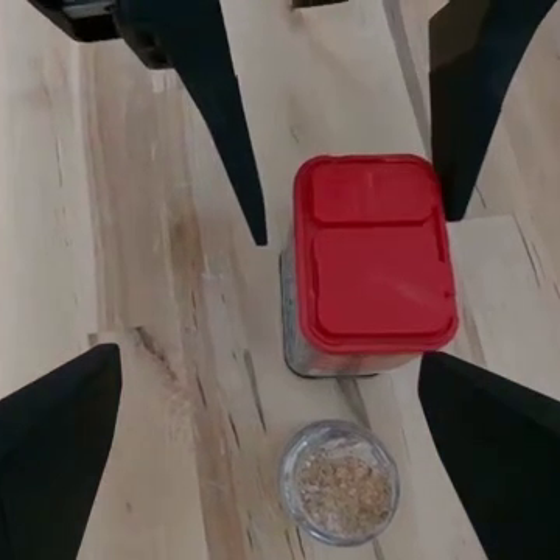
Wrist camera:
Across, is the lid near column 374, row 265 bigger than 74 millimetres? Return a boolean. Answer: false
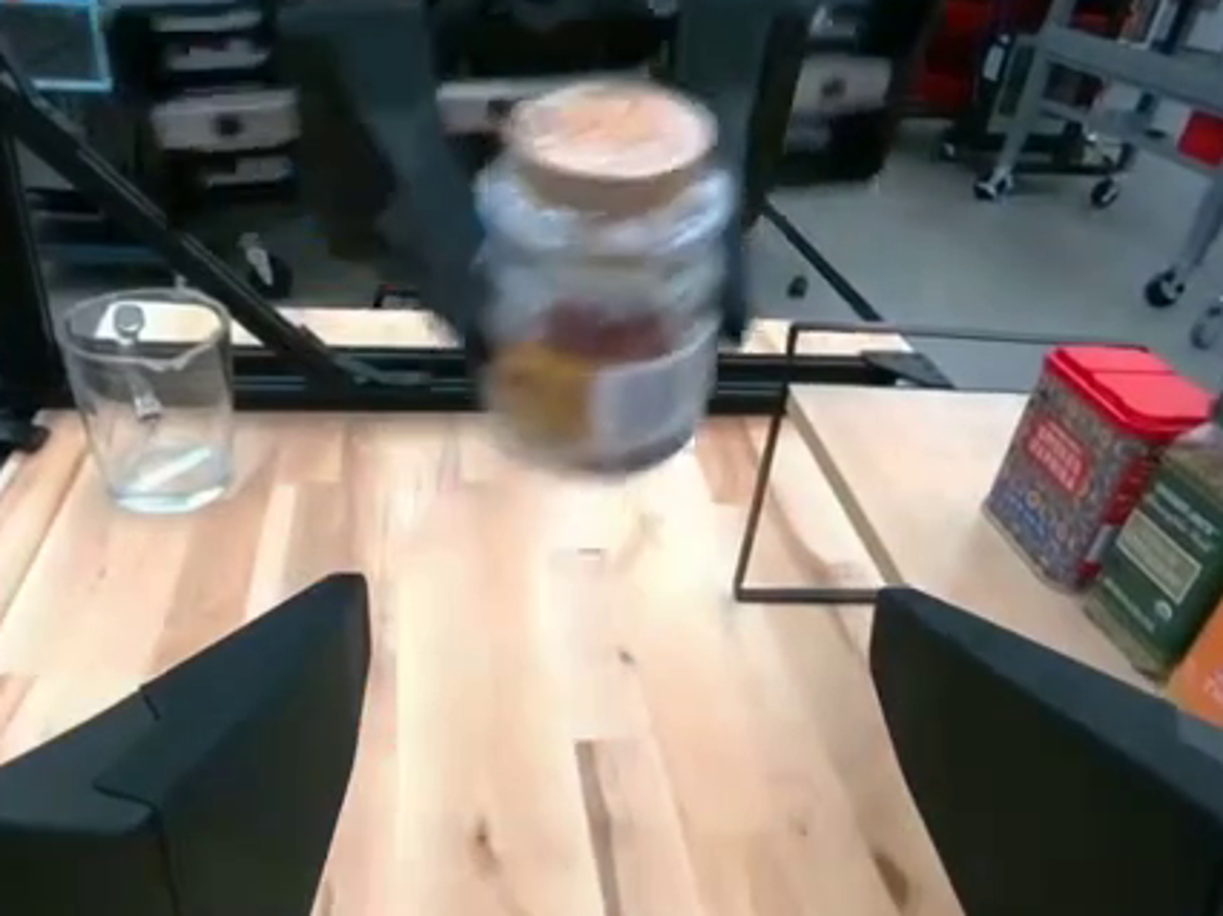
Across, is the tan-lidded jar near column 607, row 193 bigger than 20 millimetres? Return a boolean. Answer: true
